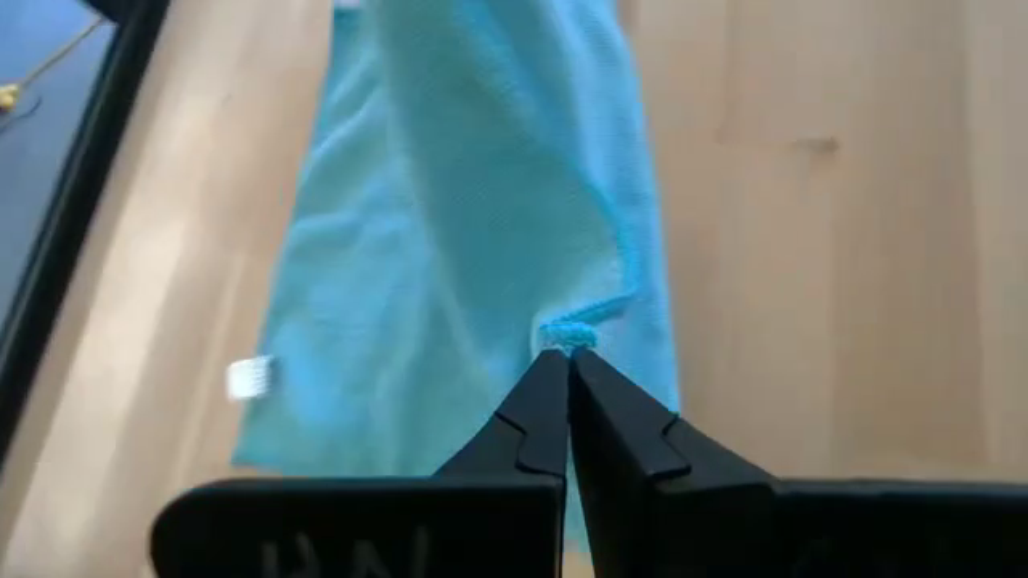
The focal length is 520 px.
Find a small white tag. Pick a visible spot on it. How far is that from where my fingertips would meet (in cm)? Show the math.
Where the fingertips would meet: pixel (566, 384), depth: about 11.0 cm
Small white tag: pixel (246, 378), depth: about 28.0 cm
Ahead = object depth - fingertip depth = 28.0 - 11.0 = 17.0 cm
Right of the fingertips: about -15.7 cm
Down from the fingertips: about 2.7 cm
Straight-line distance = sqrt(ahead^2 + right^2 + down^2) = sqrt(17.0^2 + (-15.7)^2 + 2.7^2) = 23.3 cm
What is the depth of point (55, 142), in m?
0.414
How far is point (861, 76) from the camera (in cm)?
22.6
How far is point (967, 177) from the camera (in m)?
0.201
